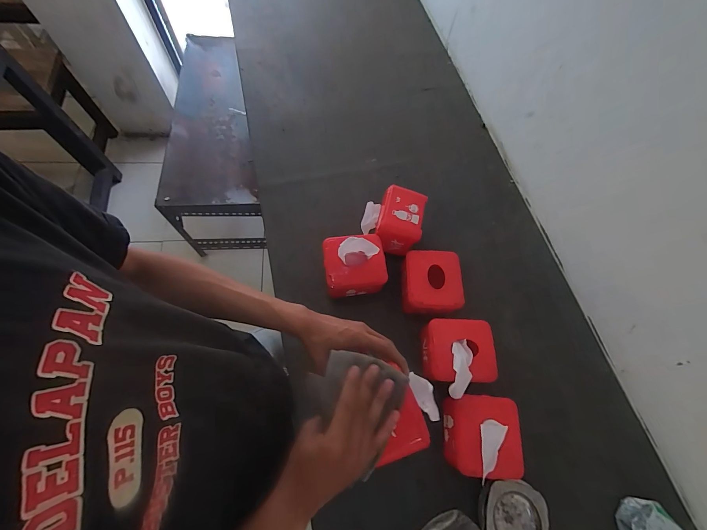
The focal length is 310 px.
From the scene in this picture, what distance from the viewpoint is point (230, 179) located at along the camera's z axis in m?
1.212

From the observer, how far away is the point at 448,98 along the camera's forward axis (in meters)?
0.944

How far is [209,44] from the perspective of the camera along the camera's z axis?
4.679ft

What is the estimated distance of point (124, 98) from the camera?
1569 millimetres

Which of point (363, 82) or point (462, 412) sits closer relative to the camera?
point (462, 412)

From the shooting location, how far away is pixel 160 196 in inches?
44.30

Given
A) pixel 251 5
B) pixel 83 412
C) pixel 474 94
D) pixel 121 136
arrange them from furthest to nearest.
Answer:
pixel 121 136 → pixel 251 5 → pixel 474 94 → pixel 83 412

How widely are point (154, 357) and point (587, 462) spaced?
29.94 inches

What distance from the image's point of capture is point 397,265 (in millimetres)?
720

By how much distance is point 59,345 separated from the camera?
195mm

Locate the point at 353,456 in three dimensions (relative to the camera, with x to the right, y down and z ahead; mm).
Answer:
(0, 217, 352)

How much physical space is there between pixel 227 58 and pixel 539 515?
5.987 ft

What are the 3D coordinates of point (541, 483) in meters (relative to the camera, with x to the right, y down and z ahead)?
(0.345, 0.403, 0.570)

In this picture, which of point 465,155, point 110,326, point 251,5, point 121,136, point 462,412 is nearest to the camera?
point 110,326

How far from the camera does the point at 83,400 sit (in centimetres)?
20.0

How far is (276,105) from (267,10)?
46.3cm

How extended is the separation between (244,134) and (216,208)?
36.8cm

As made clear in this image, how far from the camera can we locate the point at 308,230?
0.756 metres

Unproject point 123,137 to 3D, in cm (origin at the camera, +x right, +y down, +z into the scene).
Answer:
(-128.8, -71.4, 173.8)

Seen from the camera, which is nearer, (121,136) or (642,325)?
(642,325)

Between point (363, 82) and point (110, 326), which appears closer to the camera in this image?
point (110, 326)

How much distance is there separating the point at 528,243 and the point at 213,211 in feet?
3.461

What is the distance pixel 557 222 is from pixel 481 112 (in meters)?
0.408
